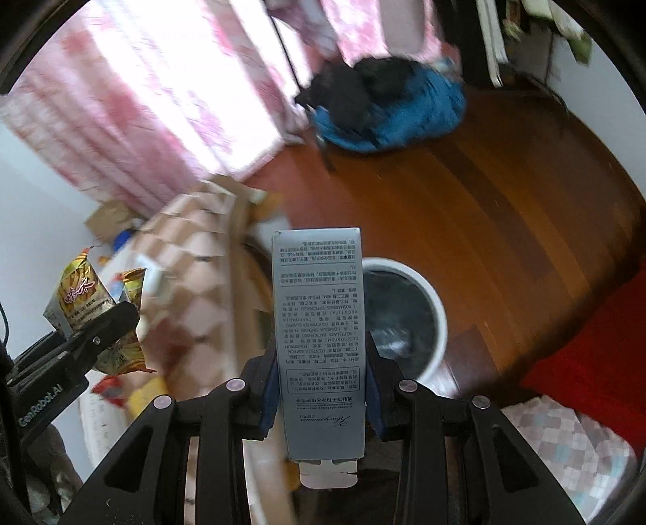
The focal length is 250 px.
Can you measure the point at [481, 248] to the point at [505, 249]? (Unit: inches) approx. 3.3 inches
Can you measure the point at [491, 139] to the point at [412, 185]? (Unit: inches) approx. 18.6 inches
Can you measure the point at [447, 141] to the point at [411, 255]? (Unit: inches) approx. 21.2 inches
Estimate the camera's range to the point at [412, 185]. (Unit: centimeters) approx. 77.5 centimeters
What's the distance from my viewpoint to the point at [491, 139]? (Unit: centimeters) approx. 74.2 centimeters
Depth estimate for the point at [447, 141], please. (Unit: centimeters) approx. 79.7 centimeters
